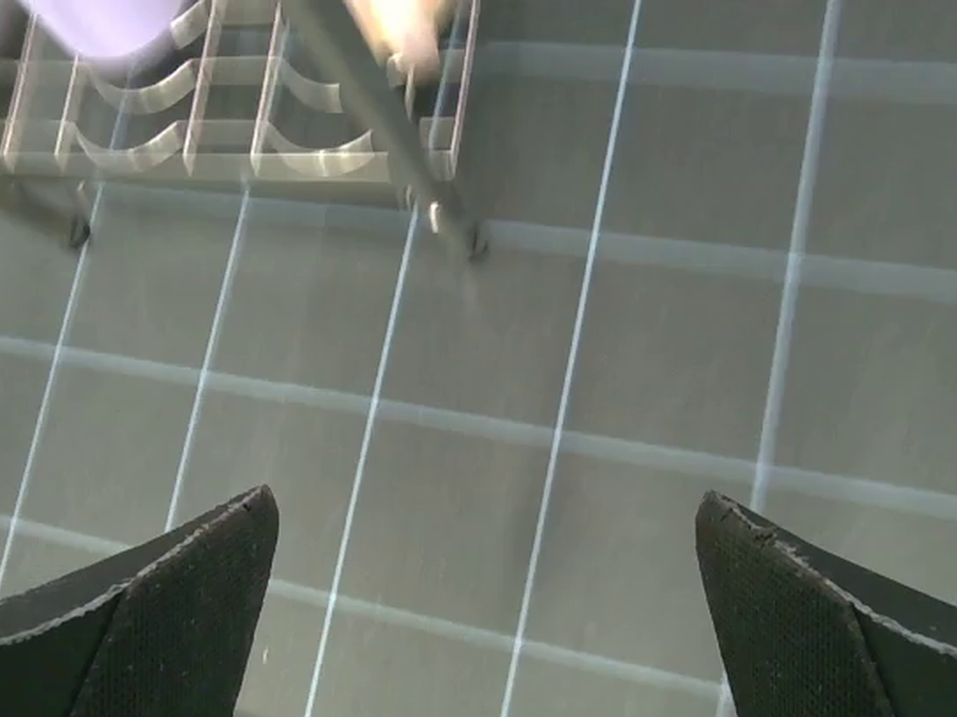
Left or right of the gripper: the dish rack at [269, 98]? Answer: left
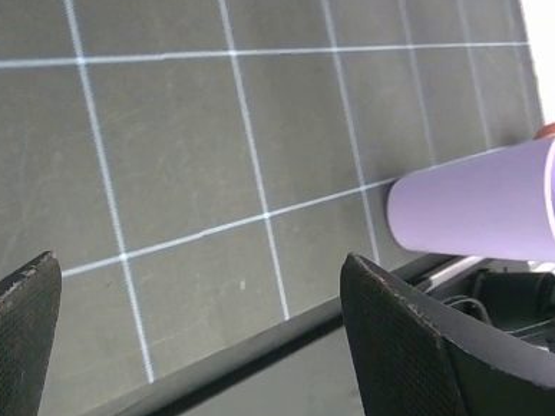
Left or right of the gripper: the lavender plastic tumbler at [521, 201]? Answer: right
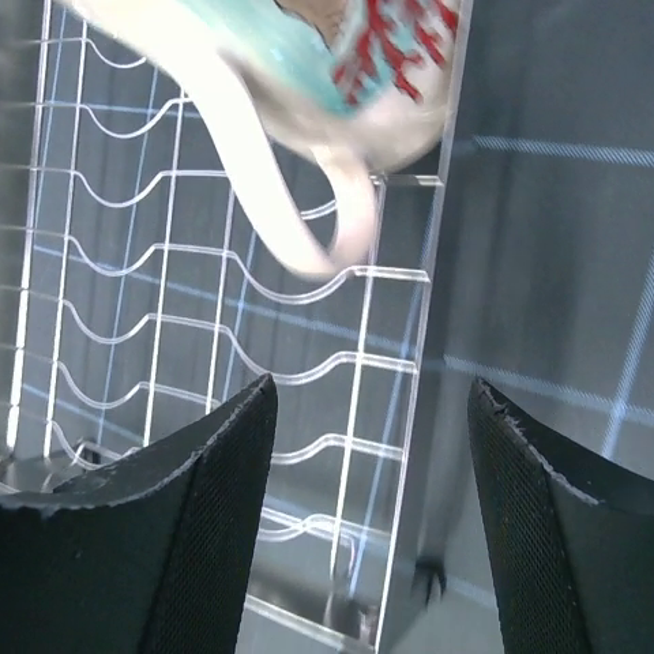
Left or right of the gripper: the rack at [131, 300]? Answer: left
